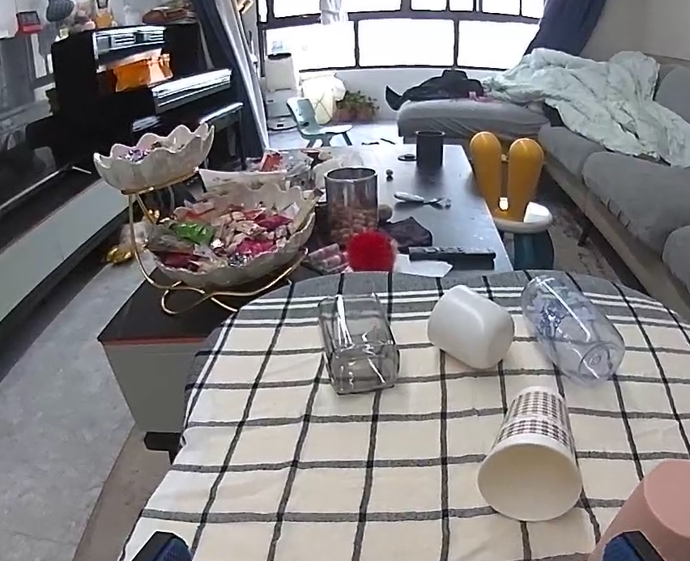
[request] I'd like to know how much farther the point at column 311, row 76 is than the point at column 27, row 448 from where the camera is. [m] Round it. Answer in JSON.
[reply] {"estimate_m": 3.6}
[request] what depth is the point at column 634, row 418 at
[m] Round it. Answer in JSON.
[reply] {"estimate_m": 0.4}
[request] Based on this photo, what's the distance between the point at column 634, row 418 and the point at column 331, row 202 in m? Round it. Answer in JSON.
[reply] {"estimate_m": 0.7}
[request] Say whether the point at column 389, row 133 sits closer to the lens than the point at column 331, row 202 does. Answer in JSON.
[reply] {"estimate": false}
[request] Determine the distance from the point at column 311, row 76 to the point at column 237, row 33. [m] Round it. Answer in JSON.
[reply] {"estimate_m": 1.6}
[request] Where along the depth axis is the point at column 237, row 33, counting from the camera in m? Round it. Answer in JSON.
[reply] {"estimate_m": 3.2}
